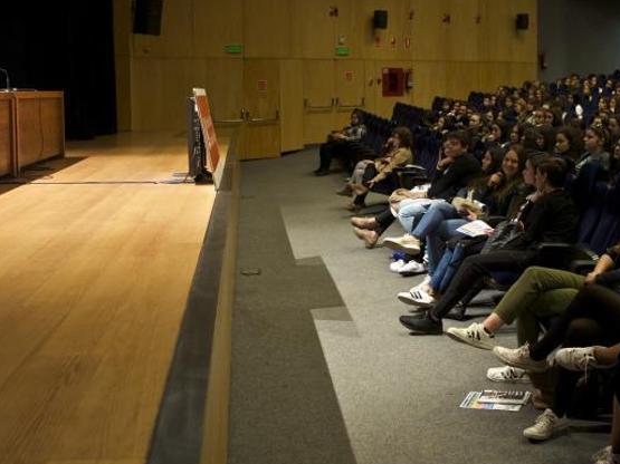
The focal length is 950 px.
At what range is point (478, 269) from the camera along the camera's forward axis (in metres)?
4.70

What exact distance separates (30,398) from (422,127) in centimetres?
852

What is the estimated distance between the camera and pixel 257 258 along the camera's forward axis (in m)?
7.02

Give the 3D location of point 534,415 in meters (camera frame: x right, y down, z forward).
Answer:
(0.85, 0.70, 3.64)

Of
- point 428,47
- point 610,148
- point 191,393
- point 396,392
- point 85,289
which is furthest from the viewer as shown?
point 428,47

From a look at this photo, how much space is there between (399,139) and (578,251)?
4.15m

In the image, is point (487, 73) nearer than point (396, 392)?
No

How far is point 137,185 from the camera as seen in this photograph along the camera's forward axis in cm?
623

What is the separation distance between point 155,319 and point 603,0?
21115mm

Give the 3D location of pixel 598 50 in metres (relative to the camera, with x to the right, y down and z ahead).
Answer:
(6.67, -4.20, 22.09)

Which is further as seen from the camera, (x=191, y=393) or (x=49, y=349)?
(x=49, y=349)

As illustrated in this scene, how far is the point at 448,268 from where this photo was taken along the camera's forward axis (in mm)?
5133

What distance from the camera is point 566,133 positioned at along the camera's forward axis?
22.3ft

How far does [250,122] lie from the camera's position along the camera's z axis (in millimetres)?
14453

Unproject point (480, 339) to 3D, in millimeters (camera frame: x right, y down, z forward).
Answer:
(761, 480, 4258)

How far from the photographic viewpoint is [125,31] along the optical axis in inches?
513

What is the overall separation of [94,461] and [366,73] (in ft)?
48.1

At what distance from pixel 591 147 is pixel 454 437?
3.88 meters

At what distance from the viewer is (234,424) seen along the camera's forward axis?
3594 mm

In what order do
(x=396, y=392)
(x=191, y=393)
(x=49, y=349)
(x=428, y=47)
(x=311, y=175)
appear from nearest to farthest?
(x=191, y=393) → (x=49, y=349) → (x=396, y=392) → (x=311, y=175) → (x=428, y=47)

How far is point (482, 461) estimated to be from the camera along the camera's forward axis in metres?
3.23

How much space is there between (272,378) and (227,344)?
417mm
